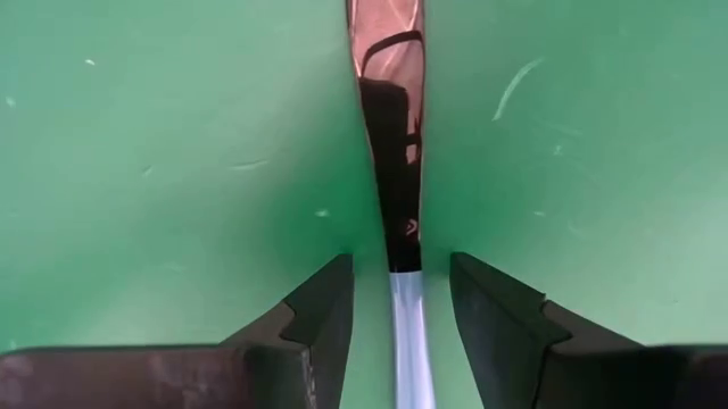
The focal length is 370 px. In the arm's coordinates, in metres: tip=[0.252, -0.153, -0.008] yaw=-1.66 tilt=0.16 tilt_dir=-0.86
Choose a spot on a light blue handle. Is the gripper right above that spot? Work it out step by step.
Light blue handle: pixel (406, 340)
Where the gripper would land: (401, 272)
Error right in the picture ≈ 0.002 m
Error up in the picture ≈ -0.020 m
Picture right, in the arm's axes = (cos(yaw), sin(yaw)) = (cos(-1.66), sin(-1.66)) = (-0.089, -0.996)
Picture up, in the arm's axes = (-sin(yaw), cos(yaw)) = (0.996, -0.089)
Move = error right × picture right + error up × picture up = 0.002 × (-0.089, -0.996) + (-0.020) × (0.996, -0.089) = (-0.020, 0.000) m
Target = tip + move = (0.252, -0.153) + (-0.020, 0.000) = (0.232, -0.153) m
Length of the move = √((-0.020)² + 0.000²) = 0.02000 m
Lined up (within 0.02 m)? 0.02000 ≥ 0.02, so no
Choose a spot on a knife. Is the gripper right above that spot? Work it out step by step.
Knife: pixel (390, 148)
Where the gripper would land: (401, 272)
Error right in the picture ≈ -0.004 m
Error up in the picture ≈ 0.037 m
Picture right, in the arm's axes = (cos(yaw), sin(yaw)) = (cos(-1.66), sin(-1.66)) = (-0.089, -0.996)
Picture up, in the arm's axes = (-sin(yaw), cos(yaw)) = (0.996, -0.089)
Move = error right × picture right + error up × picture up = -0.004 × (-0.089, -0.996) + 0.037 × (0.996, -0.089) = (0.037, 0.001) m
Target = tip + move = (0.252, -0.153) + (0.037, 0.001) = (0.289, -0.152) m
Length of the move = √(0.037² + 0.001²) = 0.037 m
Lined up (within 0.02 m)? 0.037 ≥ 0.02, so no
